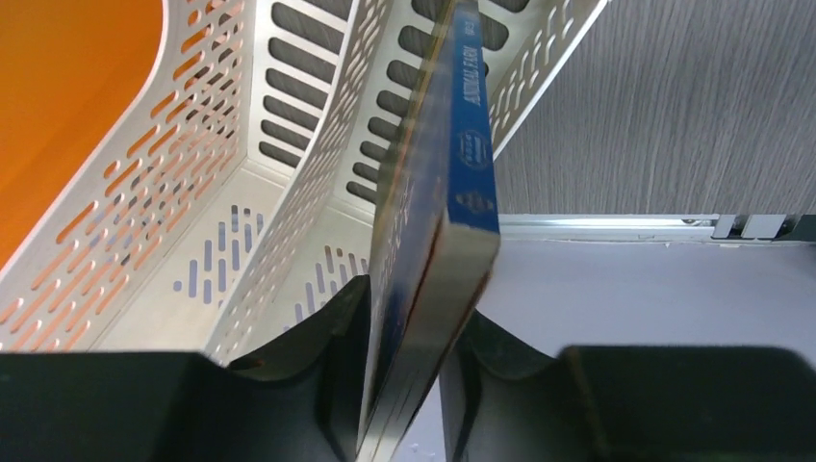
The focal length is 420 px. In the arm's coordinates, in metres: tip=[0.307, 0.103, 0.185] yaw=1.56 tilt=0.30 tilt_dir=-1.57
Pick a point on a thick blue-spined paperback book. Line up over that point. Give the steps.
Thick blue-spined paperback book: at (434, 241)
Going straight down, the gripper lands at: (481, 64)
Offset right in the image ≈ 0.018 m (measured parallel to the ground, though from here the point appears left of the landing spot)
Offset up in the image ≈ 0.073 m (measured parallel to the ground, though from here the point appears below the landing spot)
Image right, in the arm's axes = (cos(yaw), sin(yaw)) = (cos(1.56), sin(1.56)) = (0.011, 1.000)
Image up, in the arm's axes = (-sin(yaw), cos(yaw)) = (-1.000, 0.011)
Move = offset right × image right + offset up × image up = 0.018 × (0.011, 1.000) + 0.073 × (-1.000, 0.011) = (-0.073, 0.019) m
New position = tip + move = (0.307, 0.103) + (-0.073, 0.019) = (0.234, 0.122) m
Distance to move = √((-0.073)² + 0.019²) = 0.075 m
Lined up before the move (within 0.02 m)? 0.075 ≥ 0.02, so no
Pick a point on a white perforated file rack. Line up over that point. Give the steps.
White perforated file rack: at (196, 243)
Going straight down, the gripper lands at: (481, 64)
Offset right in the image ≈ -0.171 m
Offset up in the image ≈ -0.107 m
Image right, in the arm's axes = (cos(yaw), sin(yaw)) = (cos(1.56), sin(1.56)) = (0.011, 1.000)
Image up, in the arm's axes = (-sin(yaw), cos(yaw)) = (-1.000, 0.011)
Move = offset right × image right + offset up × image up = -0.171 × (0.011, 1.000) + (-0.107) × (-1.000, 0.011) = (0.105, -0.172) m
New position = tip + move = (0.307, 0.103) + (0.105, -0.172) = (0.412, -0.069) m
Distance to move = √(0.105² + (-0.172)²) = 0.202 m
Lined up before the move (within 0.02 m)? 0.202 ≥ 0.02, so no
